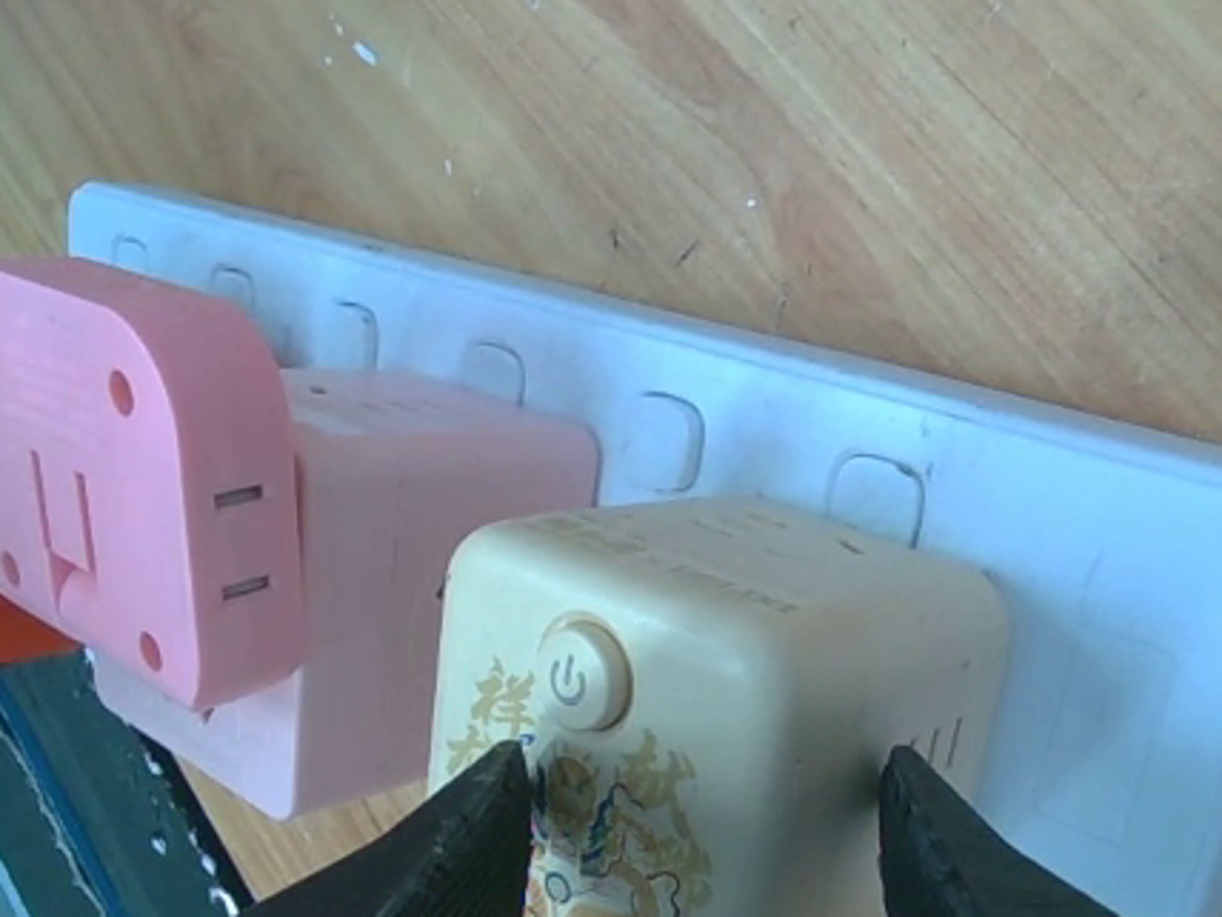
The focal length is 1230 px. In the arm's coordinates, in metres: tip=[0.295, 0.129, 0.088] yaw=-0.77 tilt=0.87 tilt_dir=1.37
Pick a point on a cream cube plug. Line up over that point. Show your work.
Cream cube plug: pixel (760, 704)
Going straight down, the gripper lands at: (711, 771)
Gap right in the picture ≈ 0.016 m
Gap up in the picture ≈ 0.012 m
Picture right, in the arm's axes = (cos(yaw), sin(yaw)) = (cos(-0.77), sin(-0.77)) = (0.718, -0.696)
Picture up, in the arm's axes = (-sin(yaw), cos(yaw)) = (0.696, 0.718)
Move = gap right * picture right + gap up * picture up = 0.016 * (0.718, -0.696) + 0.012 * (0.696, 0.718) = (0.020, -0.003) m
Goal = tip + move = (0.295, 0.129) + (0.020, -0.003) = (0.315, 0.126) m
Distance to move = sqrt(0.020^2 + (-0.003)^2) = 0.02022 m
Lined up to begin with (within 0.02 m)? 0.02022 >= 0.02, so no
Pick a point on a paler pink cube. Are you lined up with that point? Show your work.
Paler pink cube: pixel (418, 504)
Going straight down, the gripper lands at: (711, 771)
Gap right in the picture ≈ -0.059 m
Gap up in the picture ≈ 0.029 m
Picture right, in the arm's axes = (cos(yaw), sin(yaw)) = (cos(-0.77), sin(-0.77)) = (0.718, -0.696)
Picture up, in the arm's axes = (-sin(yaw), cos(yaw)) = (0.696, 0.718)
Move = gap right * picture right + gap up * picture up = -0.059 * (0.718, -0.696) + 0.029 * (0.696, 0.718) = (-0.022, 0.062) m
Goal = tip + move = (0.295, 0.129) + (-0.022, 0.062) = (0.273, 0.191) m
Distance to move = sqrt((-0.022)^2 + 0.062^2) = 0.066 m
Lined up (within 0.02 m)? 0.066 >= 0.02, so no
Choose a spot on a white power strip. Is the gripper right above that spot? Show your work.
White power strip: pixel (1103, 589)
Going straight down, the gripper lands at: (711, 771)
Gap right in the picture ≈ 0.034 m
Gap up in the picture ≈ 0.019 m
Picture right, in the arm's axes = (cos(yaw), sin(yaw)) = (cos(-0.77), sin(-0.77)) = (0.718, -0.696)
Picture up, in the arm's axes = (-sin(yaw), cos(yaw)) = (0.696, 0.718)
Move = gap right * picture right + gap up * picture up = 0.034 * (0.718, -0.696) + 0.019 * (0.696, 0.718) = (0.038, -0.010) m
Goal = tip + move = (0.295, 0.129) + (0.038, -0.010) = (0.333, 0.119) m
Distance to move = sqrt(0.038^2 + (-0.010)^2) = 0.039 m
Lined up (within 0.02 m)? 0.039 >= 0.02, so no
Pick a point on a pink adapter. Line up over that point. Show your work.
Pink adapter: pixel (118, 475)
Going straight down, the gripper lands at: (711, 771)
Gap right in the picture ≈ -0.072 m
Gap up in the picture ≈ 0.034 m
Picture right, in the arm's axes = (cos(yaw), sin(yaw)) = (cos(-0.77), sin(-0.77)) = (0.718, -0.696)
Picture up, in the arm's axes = (-sin(yaw), cos(yaw)) = (0.696, 0.718)
Move = gap right * picture right + gap up * picture up = -0.072 * (0.718, -0.696) + 0.034 * (0.696, 0.718) = (-0.028, 0.075) m
Goal = tip + move = (0.295, 0.129) + (-0.028, 0.075) = (0.267, 0.204) m
Distance to move = sqrt((-0.028)^2 + 0.075^2) = 0.080 m
Lined up to begin with (within 0.02 m)? 0.080 >= 0.02, so no
